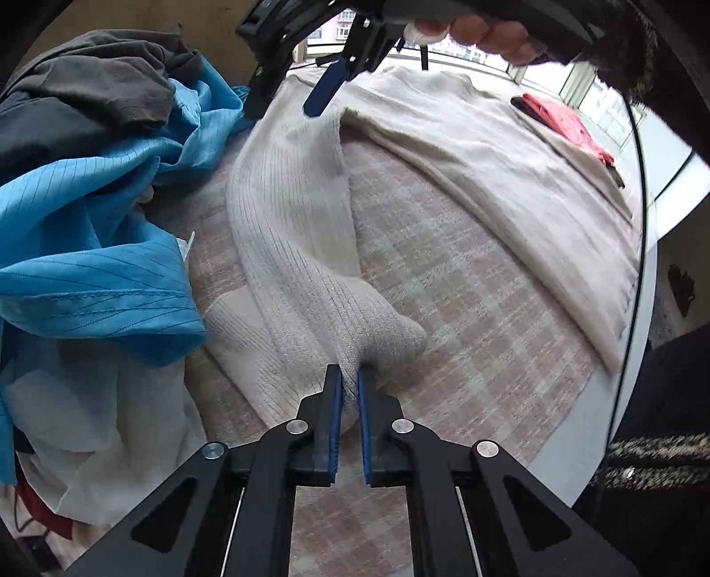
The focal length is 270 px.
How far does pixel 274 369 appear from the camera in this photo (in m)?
0.13

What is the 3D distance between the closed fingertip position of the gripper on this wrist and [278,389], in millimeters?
37

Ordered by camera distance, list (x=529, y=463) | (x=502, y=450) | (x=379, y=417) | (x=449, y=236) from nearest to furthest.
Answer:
(x=502, y=450), (x=379, y=417), (x=529, y=463), (x=449, y=236)

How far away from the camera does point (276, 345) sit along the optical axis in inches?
5.05

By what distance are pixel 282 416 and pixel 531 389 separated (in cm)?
14.9

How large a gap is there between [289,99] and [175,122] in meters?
0.14

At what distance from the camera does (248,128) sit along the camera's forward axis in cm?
22.2

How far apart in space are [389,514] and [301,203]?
0.612 ft

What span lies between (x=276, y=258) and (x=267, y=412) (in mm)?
79

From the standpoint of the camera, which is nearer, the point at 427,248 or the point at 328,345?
the point at 328,345

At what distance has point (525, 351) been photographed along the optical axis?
0.497 ft

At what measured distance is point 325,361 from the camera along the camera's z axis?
0.12 m

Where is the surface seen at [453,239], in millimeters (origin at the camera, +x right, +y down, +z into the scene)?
(72, -43, 184)

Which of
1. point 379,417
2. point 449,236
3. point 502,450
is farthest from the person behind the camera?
point 449,236

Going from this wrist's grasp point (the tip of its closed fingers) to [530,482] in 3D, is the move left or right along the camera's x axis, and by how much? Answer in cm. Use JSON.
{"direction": "right", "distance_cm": 4.6}

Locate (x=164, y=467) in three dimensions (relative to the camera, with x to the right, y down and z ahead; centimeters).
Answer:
(-8.7, 7.8, 8.7)

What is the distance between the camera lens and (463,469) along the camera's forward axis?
61 mm

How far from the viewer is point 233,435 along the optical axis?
117 mm

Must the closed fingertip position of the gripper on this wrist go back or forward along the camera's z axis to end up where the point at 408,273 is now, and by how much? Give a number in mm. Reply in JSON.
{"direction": "forward", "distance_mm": 35}

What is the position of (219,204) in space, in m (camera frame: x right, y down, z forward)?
(-0.097, -0.069, 0.175)

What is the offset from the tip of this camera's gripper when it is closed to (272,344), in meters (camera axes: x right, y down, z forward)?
(-0.039, -0.012, 0.001)

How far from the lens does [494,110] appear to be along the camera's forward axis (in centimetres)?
29.0

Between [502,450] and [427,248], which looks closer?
[502,450]

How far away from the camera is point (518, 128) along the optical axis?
275 mm

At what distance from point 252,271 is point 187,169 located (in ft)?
0.35

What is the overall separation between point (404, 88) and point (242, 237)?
0.29 m

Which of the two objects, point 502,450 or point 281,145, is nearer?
point 502,450
